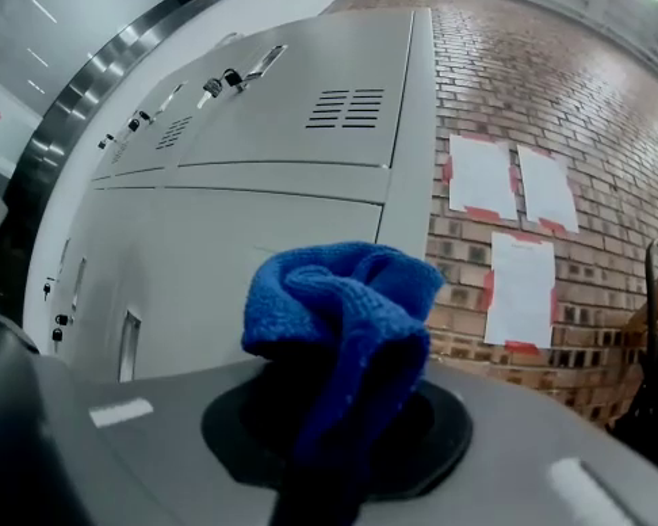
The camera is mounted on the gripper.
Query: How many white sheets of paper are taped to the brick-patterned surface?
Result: There are three white sheets of paper.
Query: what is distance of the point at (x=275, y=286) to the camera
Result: 7.9cm
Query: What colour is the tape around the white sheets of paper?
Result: Red
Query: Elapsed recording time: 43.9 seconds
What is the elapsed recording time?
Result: The elapsed recording time is 43.9 seconds.
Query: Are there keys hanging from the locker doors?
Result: Yes, keys are hanging from the locker doors.
